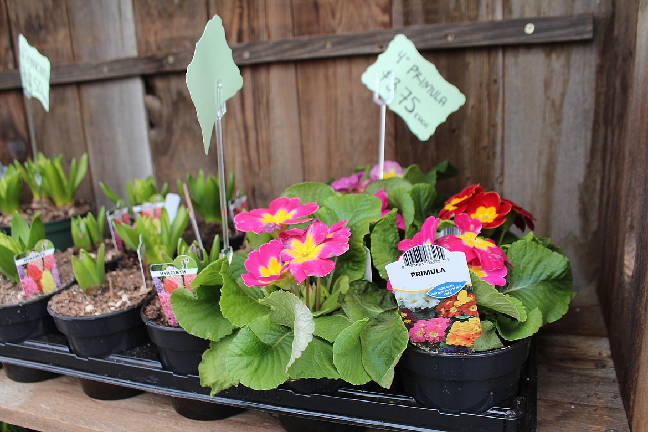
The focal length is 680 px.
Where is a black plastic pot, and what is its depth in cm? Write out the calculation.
Position in the image: (462, 378)
Opposite edges: (400, 381), (519, 372)
Apparent span = sqrt((519 - 400)^2 + (381 - 372)^2) = 119 px
True span: about 9.3 cm
Depth = focal length * true span / apparent span = 680 * 9.3 / 119 = 53.1 cm
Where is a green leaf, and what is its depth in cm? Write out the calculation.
Position in the image: (540, 278)
Opposite edges: (517, 241), (561, 315)
Apparent span = sqrt((561 - 517)^2 + (315 - 241)^2) = 86 px
True span: about 7.3 cm
Depth = focal length * true span / apparent span = 680 * 7.3 / 86 = 57.7 cm
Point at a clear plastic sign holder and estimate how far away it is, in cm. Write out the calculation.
Position in the image: (382, 117)
Opposite edges: (381, 179), (390, 71)
Apparent span = sqrt((390 - 381)^2 + (179 - 71)^2) = 108 px
True span: about 11.5 cm
Depth = focal length * true span / apparent span = 680 * 11.5 / 108 = 72.4 cm
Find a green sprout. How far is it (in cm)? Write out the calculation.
Position in the image: (155, 235)
Opposite edges: (123, 241), (185, 229)
Apparent span = sqrt((185 - 123)^2 + (241 - 229)^2) = 63 px
True span: about 6.7 cm
Depth = focal length * true span / apparent span = 680 * 6.7 / 63 = 72.3 cm
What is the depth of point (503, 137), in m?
0.75
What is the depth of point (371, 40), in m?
0.76
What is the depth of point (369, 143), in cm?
81.6
